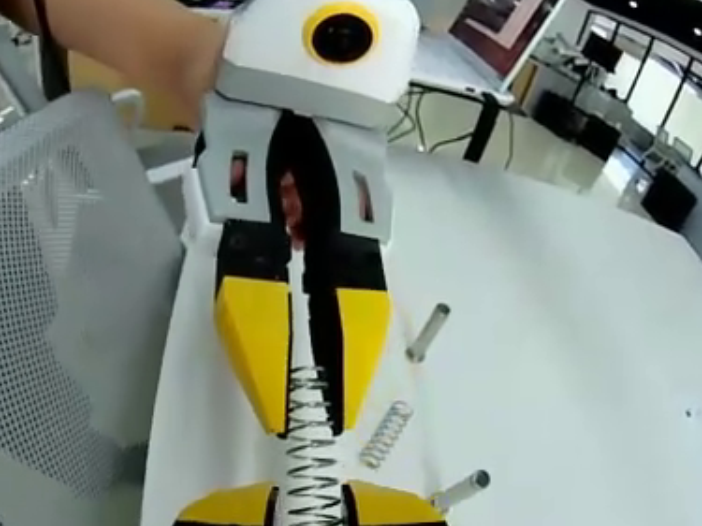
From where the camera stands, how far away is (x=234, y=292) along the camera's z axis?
0.118 m

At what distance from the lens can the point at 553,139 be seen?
4131 millimetres

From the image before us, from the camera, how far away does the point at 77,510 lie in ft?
0.509

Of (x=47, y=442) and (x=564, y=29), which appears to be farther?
(x=564, y=29)

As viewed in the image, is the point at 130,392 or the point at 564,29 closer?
the point at 130,392

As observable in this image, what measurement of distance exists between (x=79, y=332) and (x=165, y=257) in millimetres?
119

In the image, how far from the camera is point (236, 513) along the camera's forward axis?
7.8 centimetres

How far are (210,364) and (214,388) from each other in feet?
0.066

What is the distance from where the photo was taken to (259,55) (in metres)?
0.133

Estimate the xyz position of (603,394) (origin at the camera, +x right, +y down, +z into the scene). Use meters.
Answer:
(0.266, 0.123, 0.333)

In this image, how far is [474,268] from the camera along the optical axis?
16.62 inches

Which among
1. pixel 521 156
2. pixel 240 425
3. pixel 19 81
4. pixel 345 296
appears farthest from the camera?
pixel 521 156

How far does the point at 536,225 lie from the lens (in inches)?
21.65

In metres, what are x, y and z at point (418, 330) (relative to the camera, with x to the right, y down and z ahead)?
(0.058, 0.056, 0.333)

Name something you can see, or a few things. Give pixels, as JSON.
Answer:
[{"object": "thin coiled steel-wire spring", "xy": [313, 435]}]

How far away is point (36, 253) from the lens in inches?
6.87

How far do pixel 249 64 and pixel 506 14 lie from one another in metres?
0.559

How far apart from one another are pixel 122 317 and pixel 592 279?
0.560 m
